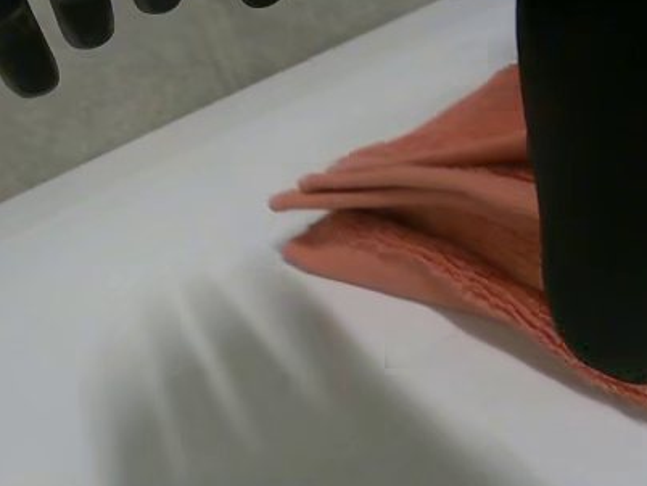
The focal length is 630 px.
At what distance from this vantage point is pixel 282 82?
0.67 meters

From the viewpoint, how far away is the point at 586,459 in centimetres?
19.7

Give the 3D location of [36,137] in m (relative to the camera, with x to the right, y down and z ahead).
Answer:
(-0.294, -0.108, 0.629)

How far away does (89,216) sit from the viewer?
501mm

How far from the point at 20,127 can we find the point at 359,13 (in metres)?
0.40

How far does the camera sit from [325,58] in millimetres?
704

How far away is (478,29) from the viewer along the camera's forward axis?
2.060ft

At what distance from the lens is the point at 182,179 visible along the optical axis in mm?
509

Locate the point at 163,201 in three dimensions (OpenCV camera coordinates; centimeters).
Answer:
(-12.3, -3.1, 47.7)

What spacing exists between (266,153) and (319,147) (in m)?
0.05

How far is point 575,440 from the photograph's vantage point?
0.20m

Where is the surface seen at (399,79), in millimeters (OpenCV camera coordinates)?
(67, -145, 567)

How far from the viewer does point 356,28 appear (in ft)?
2.42

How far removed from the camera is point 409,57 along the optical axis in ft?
2.02
